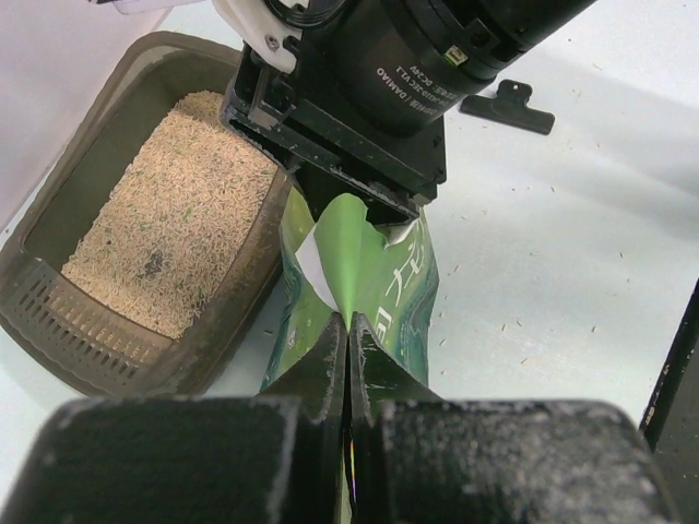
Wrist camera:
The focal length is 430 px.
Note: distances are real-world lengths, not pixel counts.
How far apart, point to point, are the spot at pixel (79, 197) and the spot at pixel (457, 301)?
around 41.2 cm
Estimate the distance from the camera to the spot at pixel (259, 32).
around 14.5 cm
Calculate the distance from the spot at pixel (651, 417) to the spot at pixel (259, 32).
around 44.2 cm
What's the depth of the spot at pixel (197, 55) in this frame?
around 43.1 cm
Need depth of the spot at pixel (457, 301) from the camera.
around 42.9 cm
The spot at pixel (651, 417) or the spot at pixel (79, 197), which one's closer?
the spot at pixel (651, 417)
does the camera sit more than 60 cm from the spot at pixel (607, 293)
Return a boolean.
false
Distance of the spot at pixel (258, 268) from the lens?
around 37.4 cm
